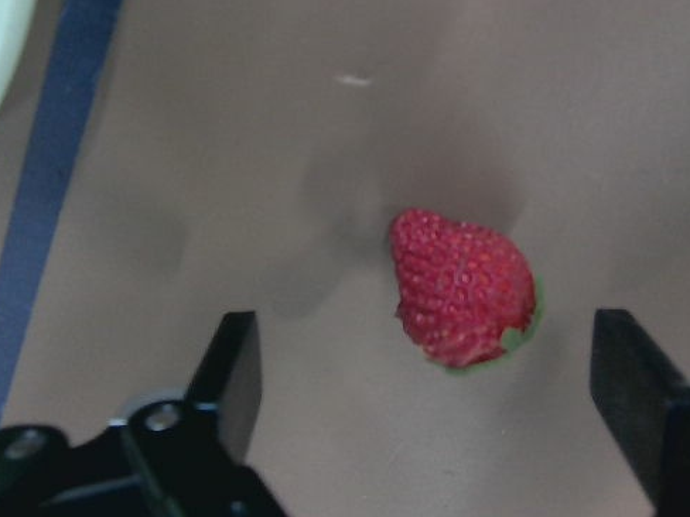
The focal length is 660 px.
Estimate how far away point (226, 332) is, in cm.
13.6
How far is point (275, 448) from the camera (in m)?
0.195
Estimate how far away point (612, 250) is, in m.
0.163
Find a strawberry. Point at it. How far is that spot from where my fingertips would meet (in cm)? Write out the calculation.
Where the fingertips would meet: pixel (424, 337), depth ≈ 15.9 cm
Strawberry: pixel (465, 278), depth ≈ 13.8 cm
Forward = object depth − fingertip depth = 13.8 − 15.9 = -2.1 cm
Right of the fingertips ≈ 0.7 cm
Down from the fingertips ≈ -1.7 cm
Total distance = √(forward² + right² + down²) = √((-2.1)² + 0.7² + (-1.7)²) = 2.8 cm
